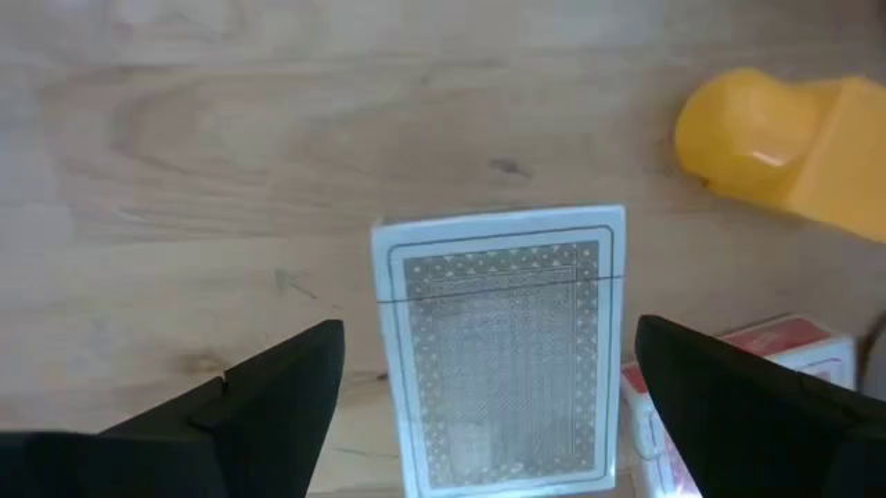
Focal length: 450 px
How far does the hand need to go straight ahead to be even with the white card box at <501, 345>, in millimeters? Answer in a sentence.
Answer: The forward distance from the fingertips along the tool axis to the white card box at <501, 345> is 16 millimeters.
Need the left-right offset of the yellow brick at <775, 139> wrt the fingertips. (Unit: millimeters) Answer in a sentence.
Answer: To line the gripper up with the yellow brick at <775, 139>, it needs to move 68 millimeters right.
